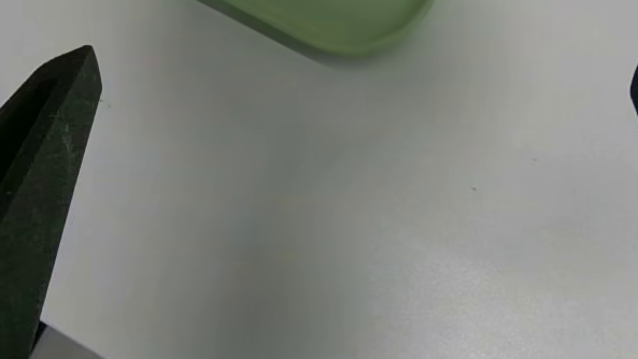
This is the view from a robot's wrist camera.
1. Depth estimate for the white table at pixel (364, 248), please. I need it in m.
Approx. 0.271 m
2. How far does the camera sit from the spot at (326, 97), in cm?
Approx. 27.2 cm
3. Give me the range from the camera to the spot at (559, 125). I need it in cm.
Approx. 26.9 cm
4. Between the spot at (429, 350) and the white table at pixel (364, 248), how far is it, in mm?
Approx. 45 mm
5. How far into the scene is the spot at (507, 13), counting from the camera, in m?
Approx. 0.270 m
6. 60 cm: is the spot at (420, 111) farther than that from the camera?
No
